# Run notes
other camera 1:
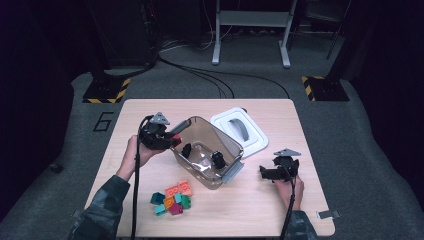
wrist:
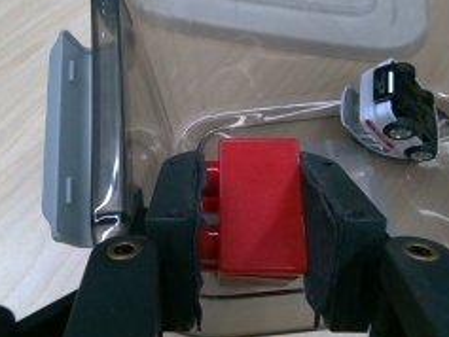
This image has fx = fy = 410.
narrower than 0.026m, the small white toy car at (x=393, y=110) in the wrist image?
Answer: No
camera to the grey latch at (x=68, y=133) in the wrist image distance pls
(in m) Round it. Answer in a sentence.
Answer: It's 0.15m away.
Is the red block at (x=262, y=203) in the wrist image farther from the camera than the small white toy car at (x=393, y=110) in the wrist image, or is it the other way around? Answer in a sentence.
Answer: The small white toy car is further.
